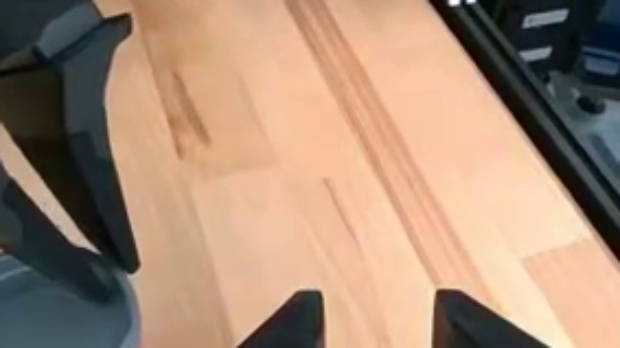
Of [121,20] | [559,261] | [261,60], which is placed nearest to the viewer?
[121,20]

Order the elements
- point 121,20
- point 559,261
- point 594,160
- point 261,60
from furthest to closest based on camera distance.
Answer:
point 261,60 → point 594,160 → point 559,261 → point 121,20

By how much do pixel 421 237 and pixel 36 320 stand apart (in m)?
0.190

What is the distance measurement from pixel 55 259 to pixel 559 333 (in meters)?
0.220

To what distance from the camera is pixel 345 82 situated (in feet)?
1.368

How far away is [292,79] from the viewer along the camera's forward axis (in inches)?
16.33

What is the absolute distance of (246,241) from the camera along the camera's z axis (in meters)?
0.335

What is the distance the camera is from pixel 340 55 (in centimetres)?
43.4

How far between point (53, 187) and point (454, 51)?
29.1cm

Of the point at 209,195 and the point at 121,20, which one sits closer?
the point at 121,20

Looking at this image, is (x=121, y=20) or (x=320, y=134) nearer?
(x=121, y=20)

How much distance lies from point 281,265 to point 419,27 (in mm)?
208

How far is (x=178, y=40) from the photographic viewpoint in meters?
0.431

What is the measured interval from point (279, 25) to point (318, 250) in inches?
6.87

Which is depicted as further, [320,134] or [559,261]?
[320,134]

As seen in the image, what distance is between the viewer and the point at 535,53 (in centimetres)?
68.2

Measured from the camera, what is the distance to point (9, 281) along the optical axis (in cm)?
21.9

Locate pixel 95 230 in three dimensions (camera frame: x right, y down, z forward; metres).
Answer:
(-0.067, 0.018, 0.221)

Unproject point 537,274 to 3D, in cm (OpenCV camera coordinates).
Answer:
(10.8, 4.8, 33.6)

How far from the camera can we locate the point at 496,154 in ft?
1.271

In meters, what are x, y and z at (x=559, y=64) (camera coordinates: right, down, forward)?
(0.249, -0.109, 0.708)

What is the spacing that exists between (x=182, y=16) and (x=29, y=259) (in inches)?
10.91

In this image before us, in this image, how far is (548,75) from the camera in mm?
712
